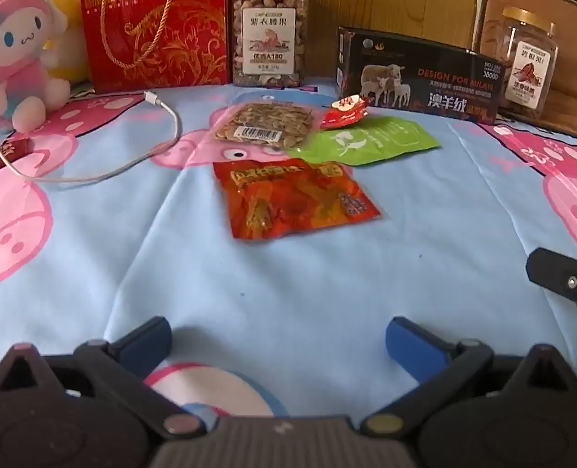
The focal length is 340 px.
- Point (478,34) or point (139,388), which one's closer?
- Point (139,388)
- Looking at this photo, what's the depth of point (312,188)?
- 0.199m
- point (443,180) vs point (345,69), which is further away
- Point (345,69)
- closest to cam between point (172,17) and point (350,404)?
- Point (350,404)
